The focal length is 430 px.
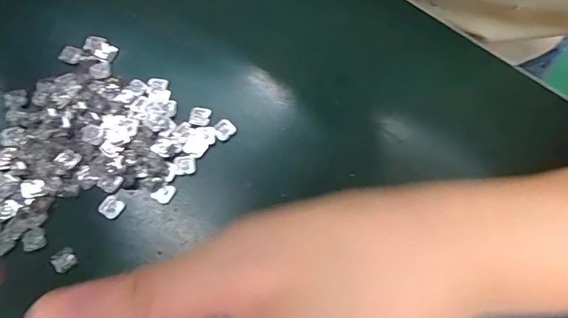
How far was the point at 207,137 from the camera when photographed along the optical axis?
0.228 meters

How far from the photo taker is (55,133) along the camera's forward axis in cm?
22.3

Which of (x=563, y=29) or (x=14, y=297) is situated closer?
(x=14, y=297)

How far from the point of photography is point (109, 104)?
22.9cm

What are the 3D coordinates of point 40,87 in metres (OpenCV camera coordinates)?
(-0.134, -0.039, 0.233)

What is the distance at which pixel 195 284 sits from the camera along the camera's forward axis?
0.364 feet

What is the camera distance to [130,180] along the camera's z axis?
221mm

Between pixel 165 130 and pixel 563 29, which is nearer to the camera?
pixel 165 130

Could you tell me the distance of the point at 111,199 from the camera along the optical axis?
217 mm

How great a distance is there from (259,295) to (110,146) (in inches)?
5.89

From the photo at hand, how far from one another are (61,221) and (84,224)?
1.2 centimetres

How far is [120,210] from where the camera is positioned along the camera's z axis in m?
0.217

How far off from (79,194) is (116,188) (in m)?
0.019

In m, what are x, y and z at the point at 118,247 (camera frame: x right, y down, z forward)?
(-0.084, 0.045, 0.215)

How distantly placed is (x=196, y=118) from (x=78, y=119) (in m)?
0.062

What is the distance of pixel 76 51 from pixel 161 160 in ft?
0.272

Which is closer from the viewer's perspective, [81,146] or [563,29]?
[81,146]

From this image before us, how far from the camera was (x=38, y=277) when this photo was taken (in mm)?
211

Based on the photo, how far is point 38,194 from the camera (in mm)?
216

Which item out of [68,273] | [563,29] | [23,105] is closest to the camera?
[68,273]

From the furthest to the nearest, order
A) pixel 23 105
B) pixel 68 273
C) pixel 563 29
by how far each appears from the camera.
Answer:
pixel 563 29 > pixel 23 105 > pixel 68 273

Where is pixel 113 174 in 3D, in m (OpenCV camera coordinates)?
(-0.088, 0.008, 0.220)
